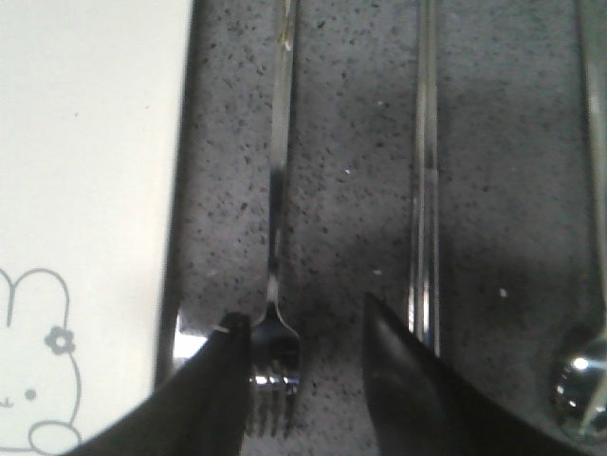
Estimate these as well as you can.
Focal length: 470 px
which one closer to camera, pixel (x=167, y=391) or pixel (x=247, y=351)?
=> pixel (x=167, y=391)
Estimate the camera's range to pixel (x=48, y=397).
=> 18.7 centimeters
Estimate how far from the lens pixel (x=297, y=120) is.
=> 19.7 centimeters
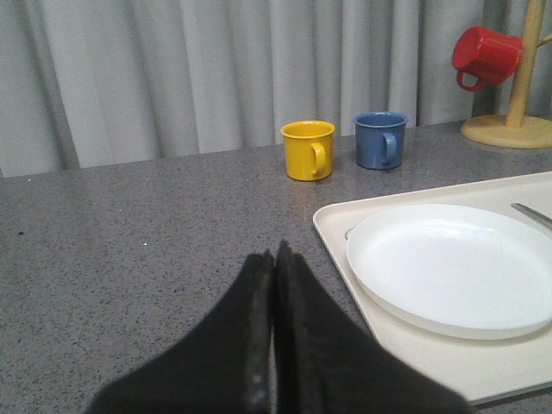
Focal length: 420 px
which one closer to camera, pixel (x=112, y=304) or pixel (x=500, y=161)?
=> pixel (x=112, y=304)
Estimate the camera's range to pixel (x=505, y=59).
=> 63.6 centimeters
Estimate how far from the lens pixel (x=145, y=330) is.
=> 34.9 centimeters
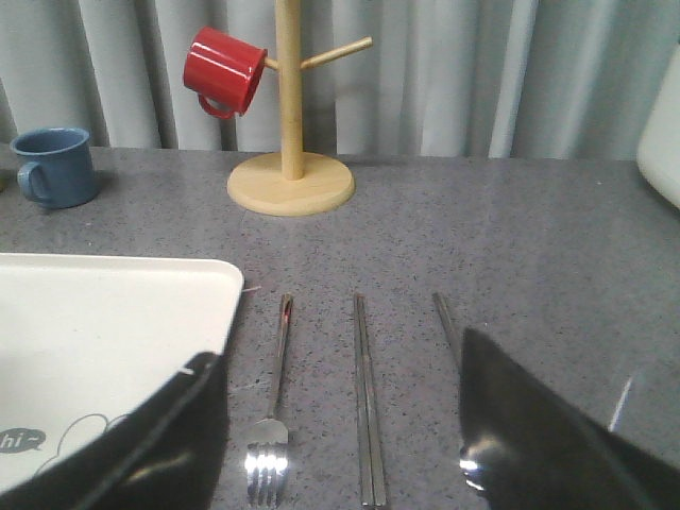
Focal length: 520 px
which one closer to camera, pixel (x=478, y=388) or pixel (x=361, y=114)?
=> pixel (x=478, y=388)
Estimate the camera's range to pixel (x=60, y=387).
=> 35.9 centimeters
Estimate how far from the lens pixel (x=92, y=339) is.
=> 39.7 centimeters
